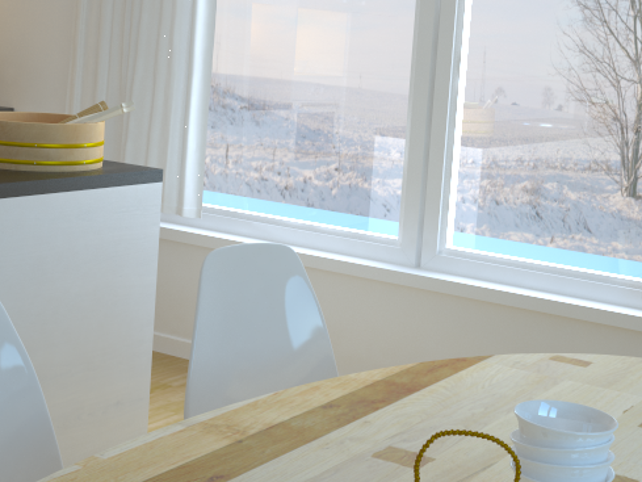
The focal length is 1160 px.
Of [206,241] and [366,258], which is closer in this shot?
[366,258]

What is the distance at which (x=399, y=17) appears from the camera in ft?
14.3

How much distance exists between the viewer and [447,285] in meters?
4.23

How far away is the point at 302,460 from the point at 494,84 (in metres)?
2.55

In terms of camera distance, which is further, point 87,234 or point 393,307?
point 393,307

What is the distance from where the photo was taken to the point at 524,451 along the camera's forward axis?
5.44ft

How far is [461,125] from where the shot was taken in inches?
168

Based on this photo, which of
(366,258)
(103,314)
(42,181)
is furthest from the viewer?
(366,258)

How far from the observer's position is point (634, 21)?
386cm

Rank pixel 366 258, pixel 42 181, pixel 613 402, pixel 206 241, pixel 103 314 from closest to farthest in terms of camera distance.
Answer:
pixel 613 402 < pixel 42 181 < pixel 103 314 < pixel 366 258 < pixel 206 241

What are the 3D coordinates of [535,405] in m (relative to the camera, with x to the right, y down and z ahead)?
(0.32, 0.24, 1.74)

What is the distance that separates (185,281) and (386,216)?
0.98m

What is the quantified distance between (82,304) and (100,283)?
9 centimetres

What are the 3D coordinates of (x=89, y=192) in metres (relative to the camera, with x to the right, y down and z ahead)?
(-0.65, -0.14, 3.39)

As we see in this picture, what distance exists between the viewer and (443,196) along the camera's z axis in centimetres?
434

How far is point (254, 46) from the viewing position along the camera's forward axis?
477cm

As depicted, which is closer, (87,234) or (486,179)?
(87,234)

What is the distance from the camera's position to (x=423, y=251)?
4.40m

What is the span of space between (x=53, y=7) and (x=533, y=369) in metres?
3.47

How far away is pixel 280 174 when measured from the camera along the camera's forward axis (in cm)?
477

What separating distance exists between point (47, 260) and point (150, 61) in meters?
1.72

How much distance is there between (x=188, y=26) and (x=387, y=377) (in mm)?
2751

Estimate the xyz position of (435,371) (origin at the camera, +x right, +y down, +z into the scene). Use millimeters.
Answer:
(238, 268, 2433)
